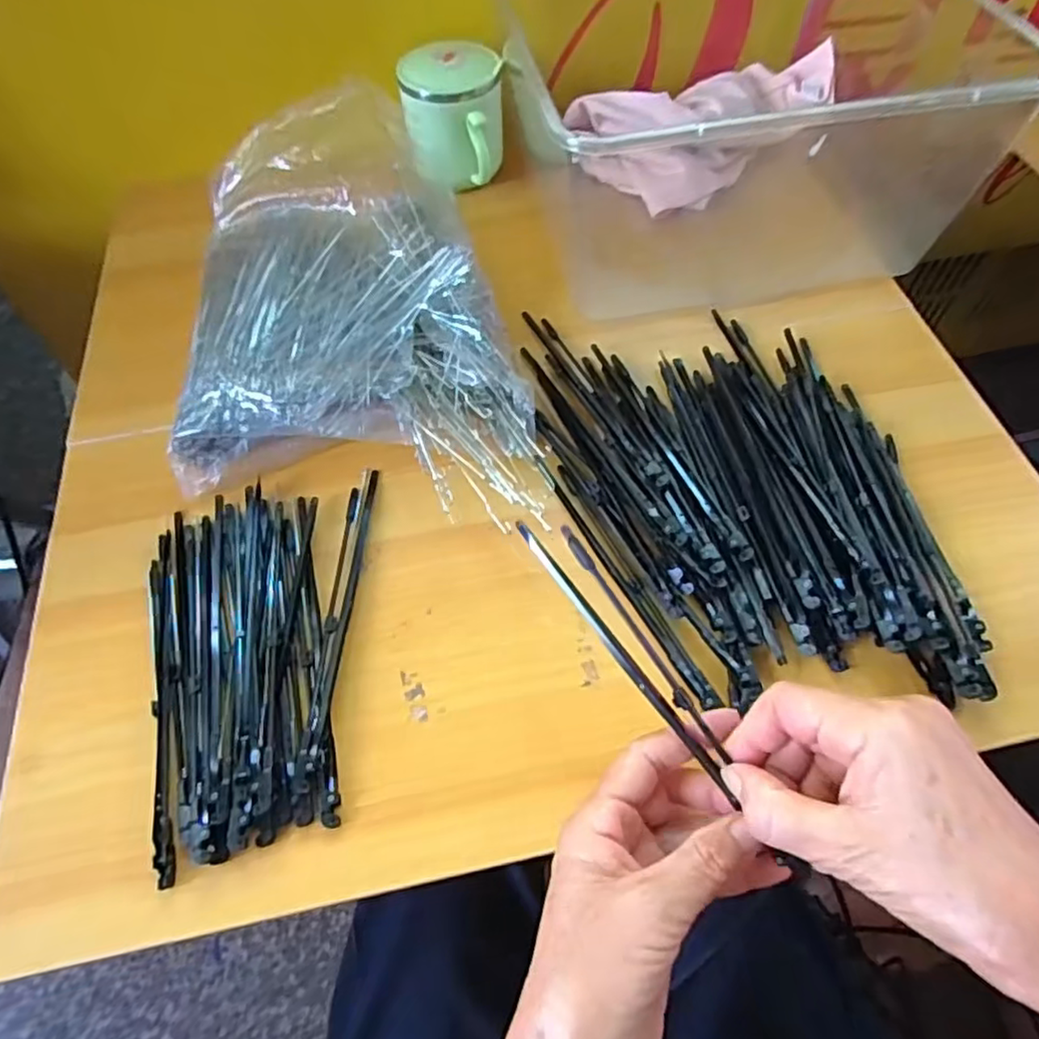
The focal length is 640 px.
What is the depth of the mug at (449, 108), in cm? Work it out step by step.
Opposite edges: (454, 41), (454, 193)
Actual size ~ 12.0 cm
Size in pixels = 193 - 41 = 152 px
Depth = focal length * actual size / size in pixels = 640 * 12.0 / 152 = 50.5 cm
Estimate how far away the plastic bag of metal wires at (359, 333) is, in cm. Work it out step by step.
Opposite edges: (253, 130), (544, 524)
Actual size ~ 31.8 cm
Size in pixels = sqrt((544 - 253)**2 + (524 - 130)**2) = 490 px
Depth = focal length * actual size / size in pixels = 640 * 31.8 / 490 = 41.5 cm
